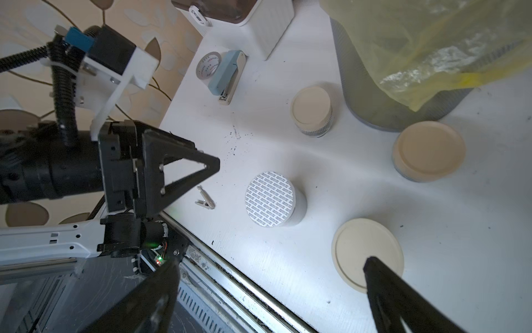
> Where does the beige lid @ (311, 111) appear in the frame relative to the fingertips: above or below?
In the frame, the beige lid @ (311, 111) is above the fingertips.
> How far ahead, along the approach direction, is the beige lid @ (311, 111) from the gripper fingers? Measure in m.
0.301 m forward.
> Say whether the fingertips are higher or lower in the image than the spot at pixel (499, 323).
In the image, the fingertips appear higher than the spot at pixel (499, 323).
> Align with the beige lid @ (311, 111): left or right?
The answer is right.
